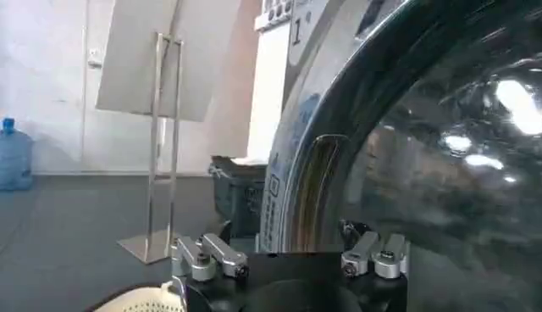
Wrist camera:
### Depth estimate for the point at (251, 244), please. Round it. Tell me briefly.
That's 1.6 meters.

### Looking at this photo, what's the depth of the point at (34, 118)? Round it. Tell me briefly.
2.6 meters.

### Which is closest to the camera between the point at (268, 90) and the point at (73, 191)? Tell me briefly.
It looks like the point at (268, 90) is nearer.

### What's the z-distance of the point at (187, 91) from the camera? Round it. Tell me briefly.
The camera is 1.5 meters from the point at (187, 91).

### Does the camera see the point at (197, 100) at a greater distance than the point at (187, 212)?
no

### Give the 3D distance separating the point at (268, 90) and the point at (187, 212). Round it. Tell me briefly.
About 1.1 meters apart.

